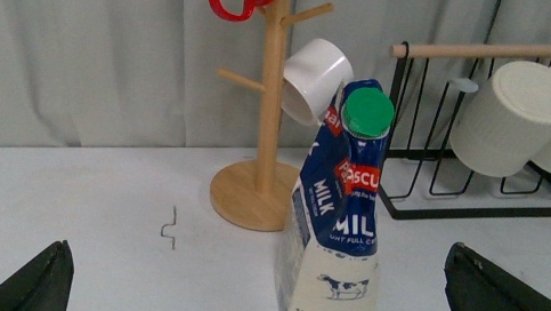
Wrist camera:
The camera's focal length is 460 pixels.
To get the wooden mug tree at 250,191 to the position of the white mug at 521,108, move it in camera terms 0.24 m to the right, 0.09 m up and 0.12 m back.
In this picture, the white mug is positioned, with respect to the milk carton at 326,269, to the right.
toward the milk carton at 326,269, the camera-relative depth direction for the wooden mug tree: closer
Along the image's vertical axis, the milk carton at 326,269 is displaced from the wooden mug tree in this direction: down.
